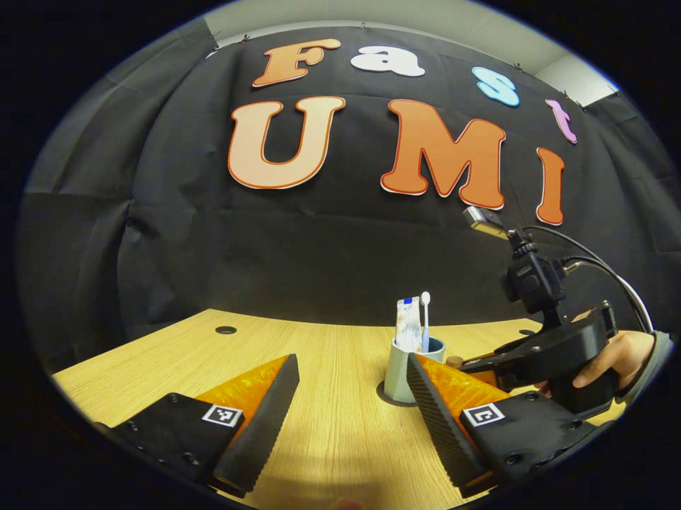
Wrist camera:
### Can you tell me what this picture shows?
A fisheye view past two black and orange gripper jaws shows a wooden table with a cup holding a toothbrush and a tube, a hand holding another black device on the right, and letters spelling "Fast UMI" on a black curtain behind.

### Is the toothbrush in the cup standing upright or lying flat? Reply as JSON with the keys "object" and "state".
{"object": "toothbrush", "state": "upright"}

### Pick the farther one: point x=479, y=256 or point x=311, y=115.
Point x=479, y=256.

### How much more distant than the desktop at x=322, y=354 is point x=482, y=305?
5.8 inches.

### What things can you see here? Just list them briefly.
Wooden table, cup, toothbrush, toothpaste tube, black grippers, a hand, black curtain, colourful letters

